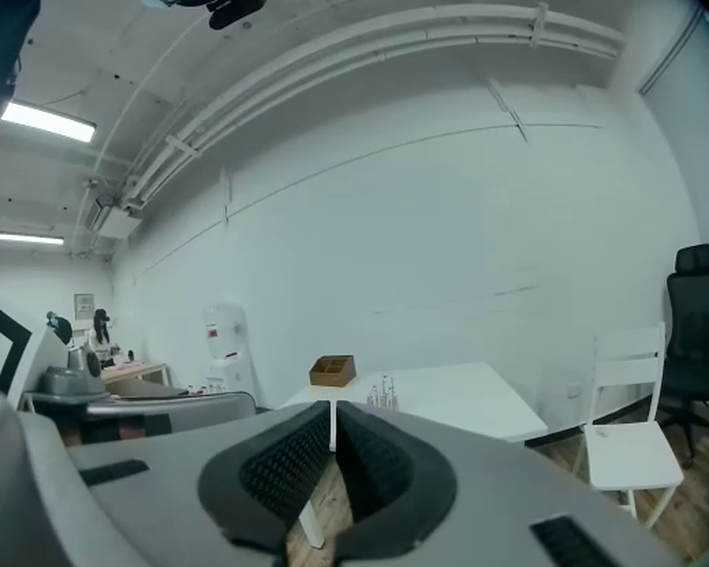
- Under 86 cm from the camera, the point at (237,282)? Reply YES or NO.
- NO
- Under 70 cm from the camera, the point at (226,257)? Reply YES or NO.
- NO
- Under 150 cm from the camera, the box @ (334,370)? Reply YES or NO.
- YES
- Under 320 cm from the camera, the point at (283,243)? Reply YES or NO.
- YES
